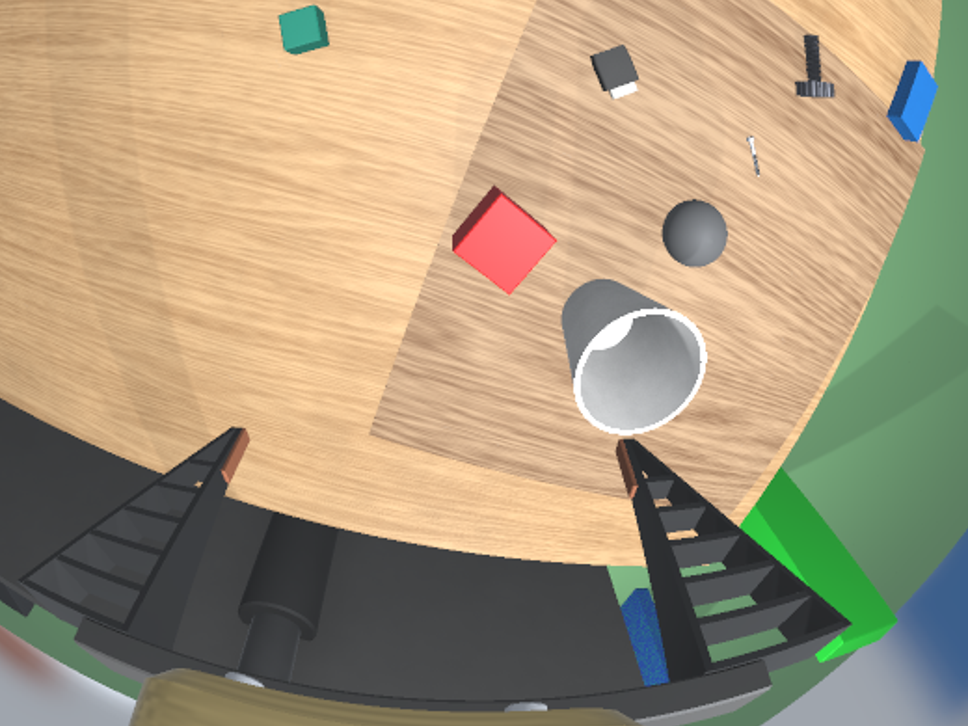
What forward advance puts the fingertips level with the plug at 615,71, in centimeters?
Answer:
Estimated 20.1 centimeters.
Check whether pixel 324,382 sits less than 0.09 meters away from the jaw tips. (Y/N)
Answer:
N.
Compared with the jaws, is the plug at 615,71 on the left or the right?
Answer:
From what I can see, right.
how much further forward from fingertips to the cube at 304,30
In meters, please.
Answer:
Roughly 0.182 meters.
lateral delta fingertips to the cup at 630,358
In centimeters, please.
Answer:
11.2 centimeters right, approximately.
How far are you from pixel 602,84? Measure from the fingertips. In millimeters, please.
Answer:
Pixel 602,84 is 231 millimeters away.
